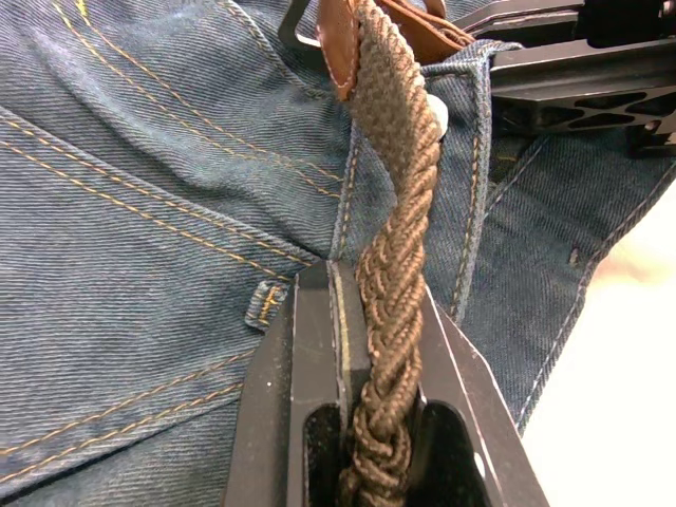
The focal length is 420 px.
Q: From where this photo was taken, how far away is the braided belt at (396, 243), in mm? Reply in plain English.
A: From where the picture was taken, the braided belt at (396, 243) is about 66 mm away.
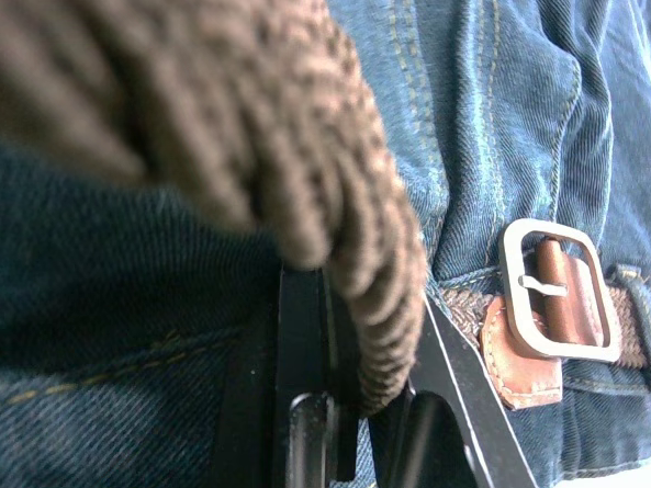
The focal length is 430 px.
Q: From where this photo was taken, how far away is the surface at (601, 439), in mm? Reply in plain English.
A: From where the picture was taken, the surface at (601, 439) is about 130 mm away.
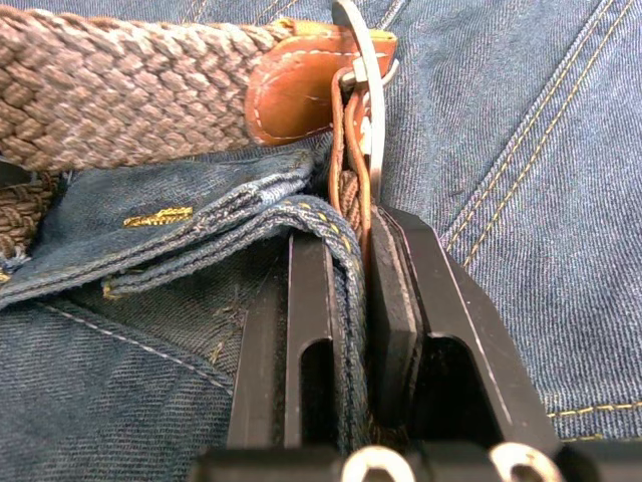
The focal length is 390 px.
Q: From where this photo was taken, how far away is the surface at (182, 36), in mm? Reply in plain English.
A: From where the picture was taken, the surface at (182, 36) is about 78 mm away.
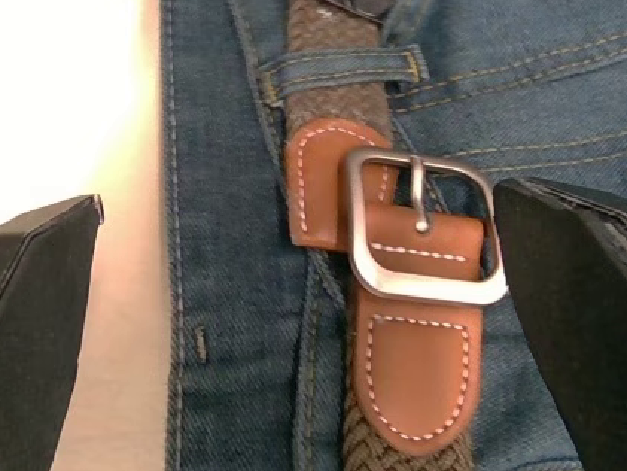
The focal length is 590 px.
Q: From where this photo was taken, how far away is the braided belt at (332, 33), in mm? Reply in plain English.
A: From where the picture was taken, the braided belt at (332, 33) is about 163 mm away.
